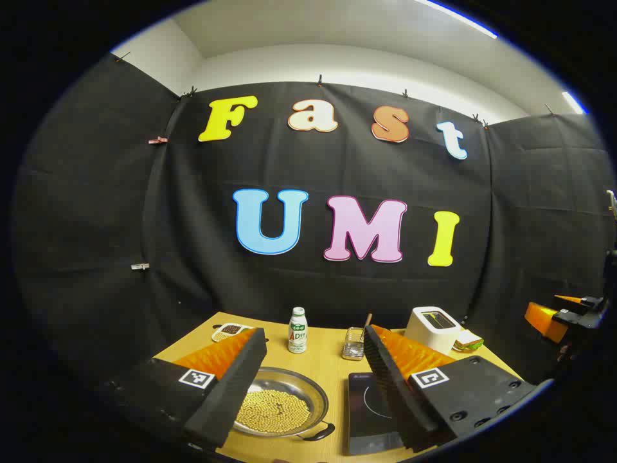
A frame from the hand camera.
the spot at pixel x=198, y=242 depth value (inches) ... 33.6
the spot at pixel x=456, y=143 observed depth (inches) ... 31.2
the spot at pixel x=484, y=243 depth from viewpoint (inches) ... 32.2
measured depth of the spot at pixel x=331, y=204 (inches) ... 34.0
